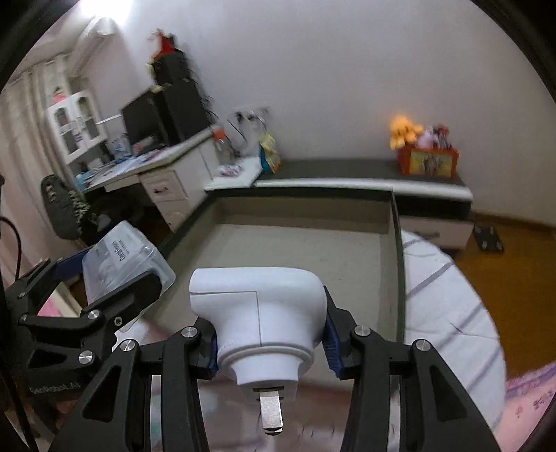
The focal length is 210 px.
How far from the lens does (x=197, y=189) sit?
112.0 centimetres

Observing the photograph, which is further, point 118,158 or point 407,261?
point 118,158

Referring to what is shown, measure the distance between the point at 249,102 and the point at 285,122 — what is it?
0.252m

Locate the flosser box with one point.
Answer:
(121,260)

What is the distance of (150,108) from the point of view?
109.5cm

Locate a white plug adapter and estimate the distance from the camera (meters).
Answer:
(260, 320), 0.077 meters

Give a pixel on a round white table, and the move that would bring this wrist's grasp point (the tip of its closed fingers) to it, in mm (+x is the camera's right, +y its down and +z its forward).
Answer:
(445, 299), offset (178, 27, 35)

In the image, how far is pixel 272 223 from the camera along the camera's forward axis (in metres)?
0.315

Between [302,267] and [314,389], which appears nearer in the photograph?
[314,389]

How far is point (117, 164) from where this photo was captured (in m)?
1.562

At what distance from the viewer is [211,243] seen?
0.313 metres

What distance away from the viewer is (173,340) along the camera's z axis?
0.232 feet

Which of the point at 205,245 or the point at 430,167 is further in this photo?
the point at 430,167

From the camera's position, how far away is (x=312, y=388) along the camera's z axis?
0.474 ft

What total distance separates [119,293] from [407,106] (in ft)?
4.265

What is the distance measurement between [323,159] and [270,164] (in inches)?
12.83

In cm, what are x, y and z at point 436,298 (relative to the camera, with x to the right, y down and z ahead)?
(16.8, 6.2, 16.8)

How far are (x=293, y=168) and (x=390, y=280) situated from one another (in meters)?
1.081

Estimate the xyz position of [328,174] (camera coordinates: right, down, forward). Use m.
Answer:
(0.280, -0.333, 1.048)

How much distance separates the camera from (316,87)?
0.923m
